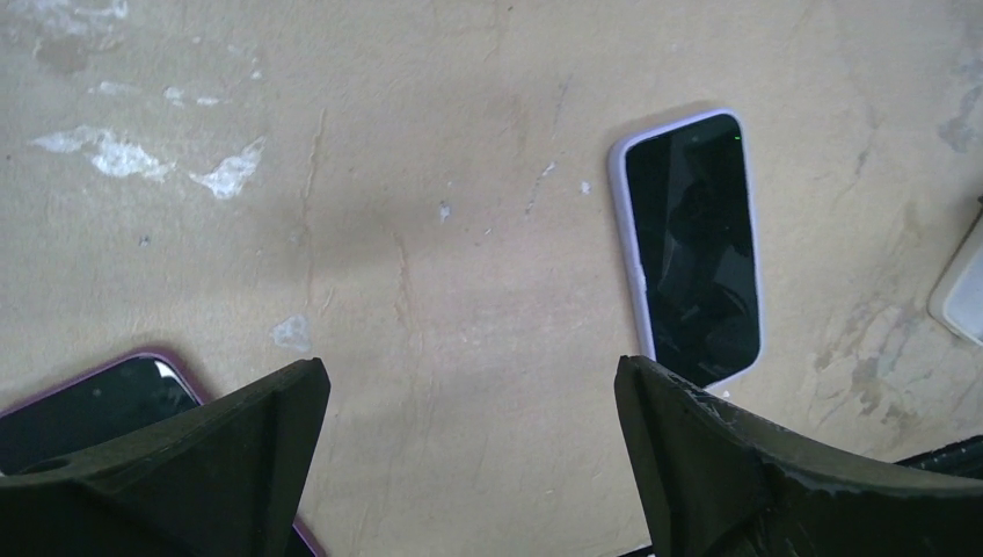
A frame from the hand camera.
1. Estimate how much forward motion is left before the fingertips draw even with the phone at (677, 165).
0.124 m
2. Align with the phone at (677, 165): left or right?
right
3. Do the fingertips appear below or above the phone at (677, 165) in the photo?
below
